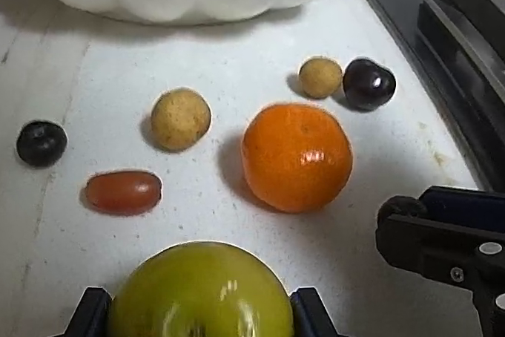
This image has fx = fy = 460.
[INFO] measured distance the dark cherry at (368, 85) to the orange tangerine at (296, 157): 8.6 cm
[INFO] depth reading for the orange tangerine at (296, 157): 16.5 cm
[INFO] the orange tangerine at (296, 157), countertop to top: 3.4 cm
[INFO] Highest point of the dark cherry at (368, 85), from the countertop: 2.2 cm
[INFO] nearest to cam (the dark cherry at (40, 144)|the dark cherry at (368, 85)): the dark cherry at (40, 144)
